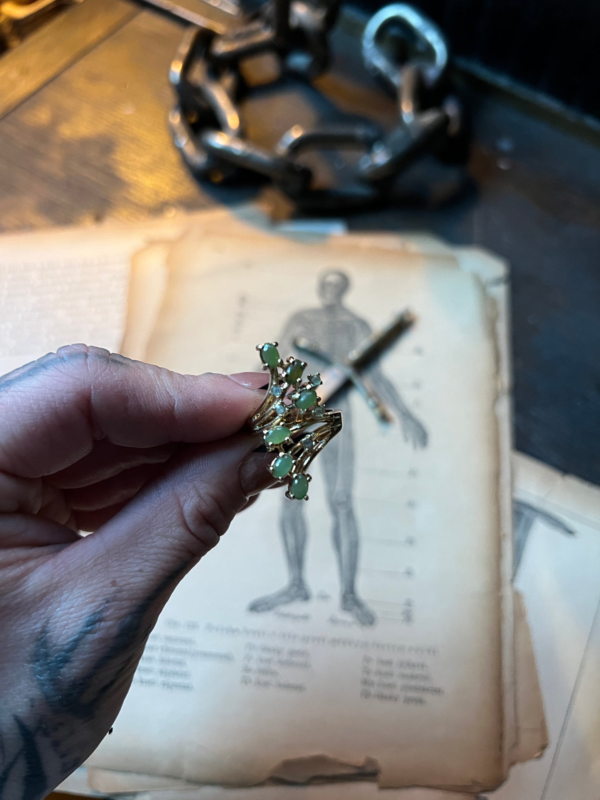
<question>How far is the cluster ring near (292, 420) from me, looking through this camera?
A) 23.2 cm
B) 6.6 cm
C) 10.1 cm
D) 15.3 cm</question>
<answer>D</answer>
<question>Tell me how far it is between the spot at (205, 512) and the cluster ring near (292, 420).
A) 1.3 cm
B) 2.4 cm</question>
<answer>B</answer>
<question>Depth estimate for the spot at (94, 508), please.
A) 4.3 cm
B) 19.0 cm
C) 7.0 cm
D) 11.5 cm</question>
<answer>B</answer>
